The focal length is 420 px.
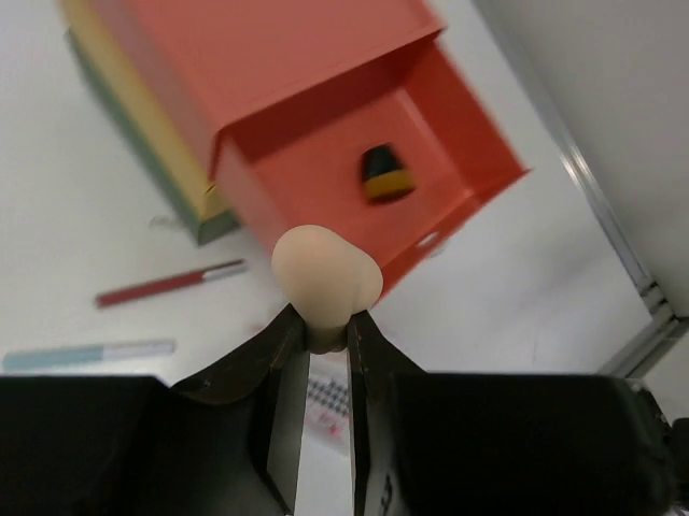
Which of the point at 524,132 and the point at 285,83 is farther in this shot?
the point at 524,132

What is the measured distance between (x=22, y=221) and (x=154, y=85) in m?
0.210

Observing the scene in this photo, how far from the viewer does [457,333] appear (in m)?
0.489

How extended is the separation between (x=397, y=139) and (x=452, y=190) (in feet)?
0.202

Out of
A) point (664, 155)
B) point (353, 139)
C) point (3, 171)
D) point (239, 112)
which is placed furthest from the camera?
point (664, 155)

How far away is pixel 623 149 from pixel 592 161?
51 millimetres

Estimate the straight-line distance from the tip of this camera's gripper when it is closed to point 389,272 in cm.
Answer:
13.6

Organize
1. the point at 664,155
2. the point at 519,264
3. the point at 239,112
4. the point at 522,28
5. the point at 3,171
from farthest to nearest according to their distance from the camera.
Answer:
the point at 522,28 → the point at 664,155 → the point at 519,264 → the point at 3,171 → the point at 239,112

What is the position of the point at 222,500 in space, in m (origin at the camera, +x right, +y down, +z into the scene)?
(-0.018, 0.035, 0.062)

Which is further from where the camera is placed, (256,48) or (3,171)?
(3,171)

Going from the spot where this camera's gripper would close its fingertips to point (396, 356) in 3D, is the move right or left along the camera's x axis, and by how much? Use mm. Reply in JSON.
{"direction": "right", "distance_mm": 18}

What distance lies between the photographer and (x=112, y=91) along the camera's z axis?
0.351 metres

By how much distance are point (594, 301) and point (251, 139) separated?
0.526 m

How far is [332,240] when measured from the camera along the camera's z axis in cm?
13.8

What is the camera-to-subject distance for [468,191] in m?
0.348

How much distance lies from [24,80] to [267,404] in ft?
1.531

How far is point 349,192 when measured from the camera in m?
0.307

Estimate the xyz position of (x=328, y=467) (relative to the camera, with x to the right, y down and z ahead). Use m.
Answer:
(-0.015, 0.196, 0.401)

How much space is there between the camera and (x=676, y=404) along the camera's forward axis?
1.901 feet

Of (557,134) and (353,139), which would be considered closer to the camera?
(353,139)

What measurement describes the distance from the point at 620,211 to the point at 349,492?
0.616m

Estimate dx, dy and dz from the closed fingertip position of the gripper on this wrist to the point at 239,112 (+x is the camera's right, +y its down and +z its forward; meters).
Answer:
(-0.048, -0.094, 0.069)

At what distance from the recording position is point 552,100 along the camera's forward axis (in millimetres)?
700

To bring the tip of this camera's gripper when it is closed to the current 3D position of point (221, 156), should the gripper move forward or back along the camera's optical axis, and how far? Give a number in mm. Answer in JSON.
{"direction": "forward", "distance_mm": 90}

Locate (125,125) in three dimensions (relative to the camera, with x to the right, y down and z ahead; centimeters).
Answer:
(-20.1, -12.5, 38.4)

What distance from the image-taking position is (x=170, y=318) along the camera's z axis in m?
0.384

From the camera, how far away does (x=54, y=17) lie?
415 mm
